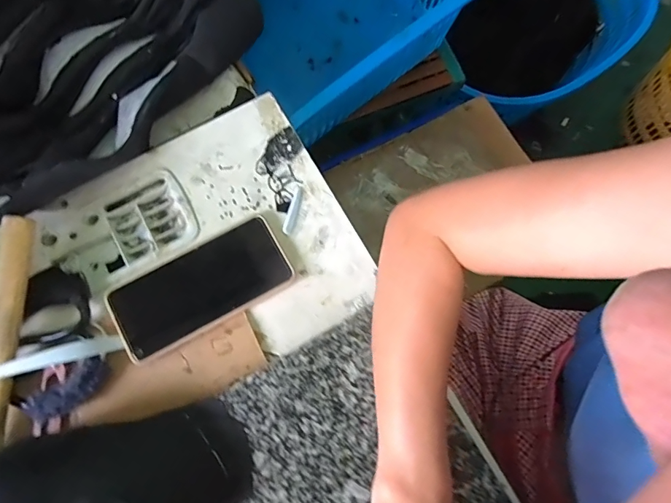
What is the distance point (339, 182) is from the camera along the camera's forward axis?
2.548 feet

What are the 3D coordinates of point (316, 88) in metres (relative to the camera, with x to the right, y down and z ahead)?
(-0.035, -0.299, 0.773)

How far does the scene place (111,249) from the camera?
0.404 metres

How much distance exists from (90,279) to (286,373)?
0.213 metres

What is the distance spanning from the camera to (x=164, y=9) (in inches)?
17.03

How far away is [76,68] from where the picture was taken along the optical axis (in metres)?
0.409

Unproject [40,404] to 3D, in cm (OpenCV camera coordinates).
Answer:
(-24.7, 12.8, 33.7)

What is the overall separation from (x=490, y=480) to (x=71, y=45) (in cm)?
55.8

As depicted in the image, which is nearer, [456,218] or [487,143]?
[456,218]

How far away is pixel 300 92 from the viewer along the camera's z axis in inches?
30.83

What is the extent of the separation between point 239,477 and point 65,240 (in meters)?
0.274

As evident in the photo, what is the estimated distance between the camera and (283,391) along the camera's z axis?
1.175 ft

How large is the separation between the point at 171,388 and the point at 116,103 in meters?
0.302

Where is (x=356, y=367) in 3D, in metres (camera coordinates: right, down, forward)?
(0.017, 0.101, 0.367)

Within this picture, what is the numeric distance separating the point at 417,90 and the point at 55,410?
72.1cm

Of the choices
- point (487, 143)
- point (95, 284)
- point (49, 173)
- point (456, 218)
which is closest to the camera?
point (456, 218)

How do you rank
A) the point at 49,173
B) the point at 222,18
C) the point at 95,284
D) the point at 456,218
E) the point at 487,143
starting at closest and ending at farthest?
the point at 456,218 < the point at 49,173 < the point at 95,284 < the point at 222,18 < the point at 487,143

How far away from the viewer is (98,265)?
0.400 m

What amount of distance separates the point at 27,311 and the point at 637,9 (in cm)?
157.9

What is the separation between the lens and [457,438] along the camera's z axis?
35.9 cm

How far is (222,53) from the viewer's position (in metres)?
0.466

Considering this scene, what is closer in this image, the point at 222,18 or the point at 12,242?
the point at 12,242

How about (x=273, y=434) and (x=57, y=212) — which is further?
(x=57, y=212)
